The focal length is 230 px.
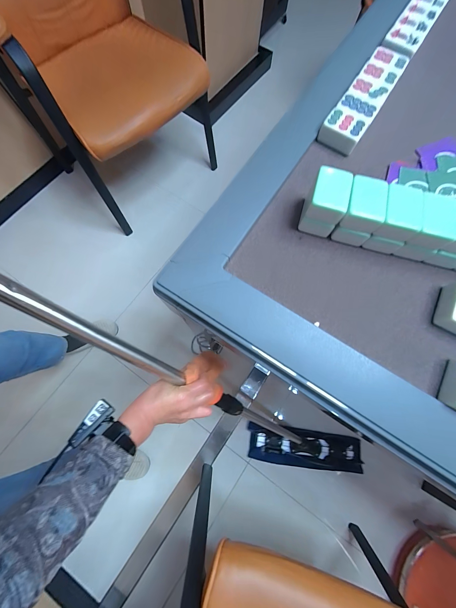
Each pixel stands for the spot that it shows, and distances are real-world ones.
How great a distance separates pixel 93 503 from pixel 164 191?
133.5 cm

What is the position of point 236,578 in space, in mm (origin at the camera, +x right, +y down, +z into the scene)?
(17, 542, 452)

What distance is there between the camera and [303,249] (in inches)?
11.52

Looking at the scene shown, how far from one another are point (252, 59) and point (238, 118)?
39.9 centimetres

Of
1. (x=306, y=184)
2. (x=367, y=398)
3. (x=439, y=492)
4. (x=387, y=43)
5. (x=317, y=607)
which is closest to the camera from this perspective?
(x=367, y=398)

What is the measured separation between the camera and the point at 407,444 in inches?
9.10

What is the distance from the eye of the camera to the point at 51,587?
2.599 ft

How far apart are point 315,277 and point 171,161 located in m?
1.379

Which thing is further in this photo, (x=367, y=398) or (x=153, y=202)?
(x=153, y=202)

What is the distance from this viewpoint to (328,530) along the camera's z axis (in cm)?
88.3

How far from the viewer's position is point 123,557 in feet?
2.804

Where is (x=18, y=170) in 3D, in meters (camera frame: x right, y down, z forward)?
(-0.985, -0.626, 1.075)

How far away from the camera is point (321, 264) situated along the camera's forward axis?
0.287 m

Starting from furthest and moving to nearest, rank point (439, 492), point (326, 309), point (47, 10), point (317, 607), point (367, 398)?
1. point (439, 492)
2. point (47, 10)
3. point (317, 607)
4. point (326, 309)
5. point (367, 398)

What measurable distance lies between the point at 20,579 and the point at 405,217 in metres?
0.527

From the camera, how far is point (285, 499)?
92.2 cm

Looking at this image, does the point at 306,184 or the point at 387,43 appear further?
the point at 387,43

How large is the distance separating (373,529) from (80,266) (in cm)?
175.5

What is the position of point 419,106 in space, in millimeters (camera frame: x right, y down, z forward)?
(326, -336, 390)

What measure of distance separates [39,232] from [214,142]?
3.454ft

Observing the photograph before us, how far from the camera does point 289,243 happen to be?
0.968 ft

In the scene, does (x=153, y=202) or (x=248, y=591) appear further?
(x=153, y=202)

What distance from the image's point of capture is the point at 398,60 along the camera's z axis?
1.150 ft
